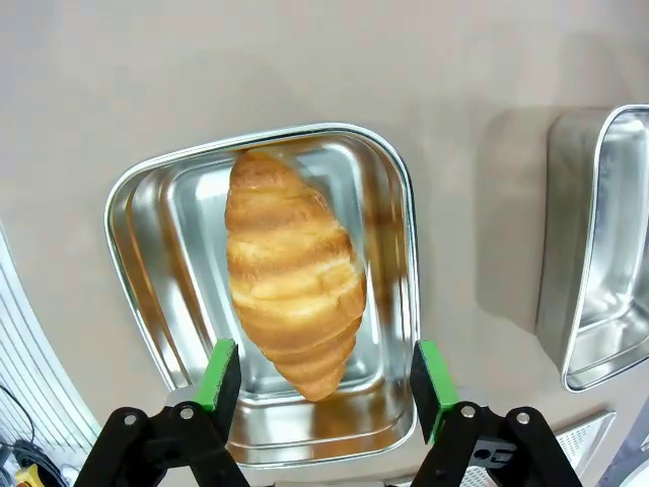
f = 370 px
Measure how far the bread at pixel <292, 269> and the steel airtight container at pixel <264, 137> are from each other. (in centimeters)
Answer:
6.0 centimeters
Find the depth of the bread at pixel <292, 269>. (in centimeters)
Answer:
16.0 centimeters
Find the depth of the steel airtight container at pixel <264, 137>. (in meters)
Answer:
0.126 meters
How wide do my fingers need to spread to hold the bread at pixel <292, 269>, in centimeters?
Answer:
6.4 centimeters
